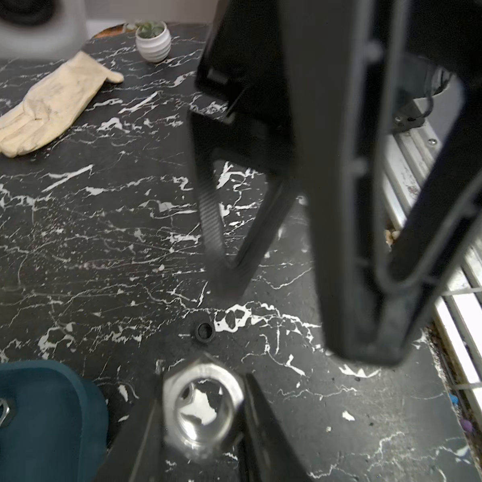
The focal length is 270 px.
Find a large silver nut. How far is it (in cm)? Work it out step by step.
Position in the image: (200, 440)
Edge pixels: (163, 407), (241, 407)
Apparent size = 241 - 163 = 78 px
Actual size ≈ 2.3 cm
Depth = focal length × actual size / apparent size = 270 × 2.3 / 78 = 8.0 cm
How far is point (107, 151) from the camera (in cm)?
41.1
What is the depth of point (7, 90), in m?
0.539
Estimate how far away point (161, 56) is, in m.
0.486
